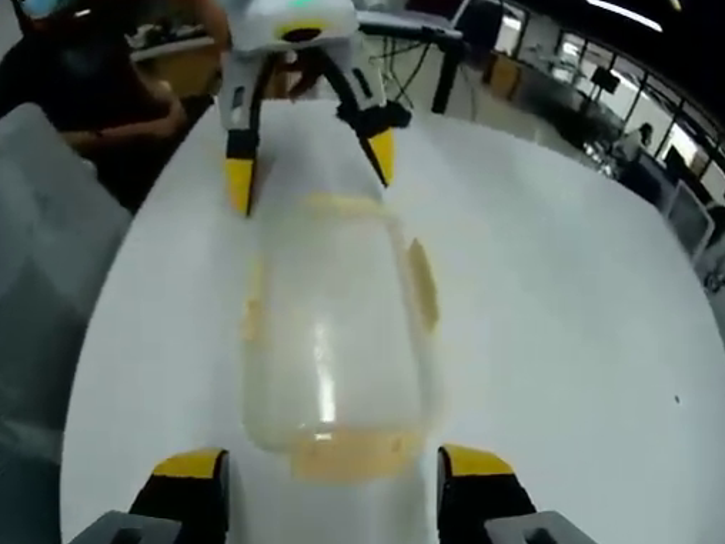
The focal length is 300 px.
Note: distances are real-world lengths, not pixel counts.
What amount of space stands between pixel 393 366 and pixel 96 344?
7.84 inches

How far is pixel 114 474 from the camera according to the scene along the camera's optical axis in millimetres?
95

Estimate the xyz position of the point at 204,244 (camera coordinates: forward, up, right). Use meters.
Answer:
(0.206, 0.023, -0.118)

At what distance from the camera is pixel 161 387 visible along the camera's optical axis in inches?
5.35

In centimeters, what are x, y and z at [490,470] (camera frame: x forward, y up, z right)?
(7.8, -6.4, 4.5)

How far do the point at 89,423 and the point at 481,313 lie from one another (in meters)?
0.277

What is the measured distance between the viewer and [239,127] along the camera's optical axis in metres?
0.190

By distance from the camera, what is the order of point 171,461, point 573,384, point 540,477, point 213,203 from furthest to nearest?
point 213,203 > point 573,384 > point 540,477 > point 171,461

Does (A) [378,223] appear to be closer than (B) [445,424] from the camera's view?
No

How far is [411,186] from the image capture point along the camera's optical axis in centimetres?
29.2

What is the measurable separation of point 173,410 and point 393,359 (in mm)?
132

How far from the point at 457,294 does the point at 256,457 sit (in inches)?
6.70

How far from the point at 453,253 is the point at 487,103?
152.49 inches

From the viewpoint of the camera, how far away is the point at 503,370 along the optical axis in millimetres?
181

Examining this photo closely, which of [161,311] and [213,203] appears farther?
[213,203]

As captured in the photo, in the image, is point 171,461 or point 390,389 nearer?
point 171,461

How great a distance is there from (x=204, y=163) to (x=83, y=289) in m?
0.179

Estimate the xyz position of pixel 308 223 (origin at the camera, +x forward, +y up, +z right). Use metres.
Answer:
(0.234, 0.039, -0.042)

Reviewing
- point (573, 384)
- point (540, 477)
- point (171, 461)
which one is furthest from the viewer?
point (573, 384)

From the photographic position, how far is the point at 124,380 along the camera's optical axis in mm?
132

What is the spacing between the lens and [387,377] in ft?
0.544

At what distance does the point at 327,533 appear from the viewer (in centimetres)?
10.6

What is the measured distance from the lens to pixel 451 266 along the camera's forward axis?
23.1 cm
